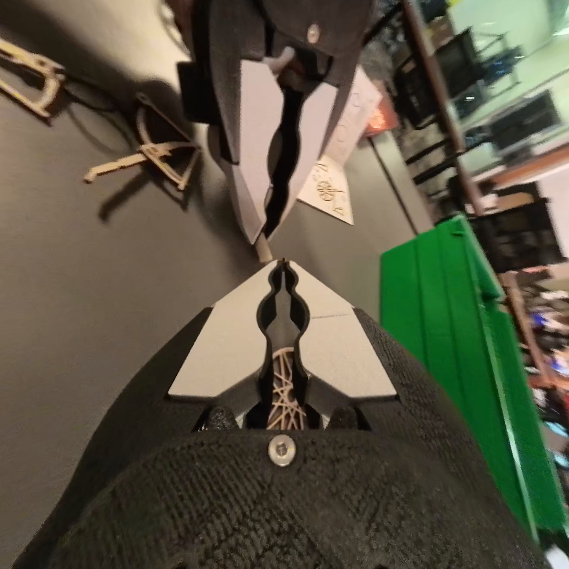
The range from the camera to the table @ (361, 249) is 30.7 centimeters.
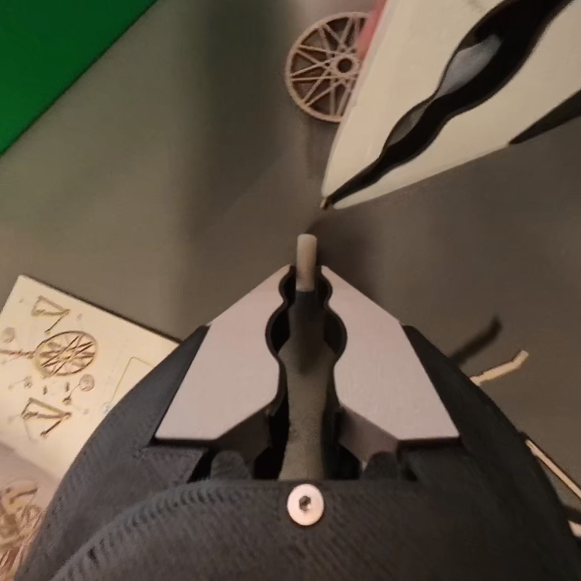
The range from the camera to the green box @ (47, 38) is 17.7 centimeters.
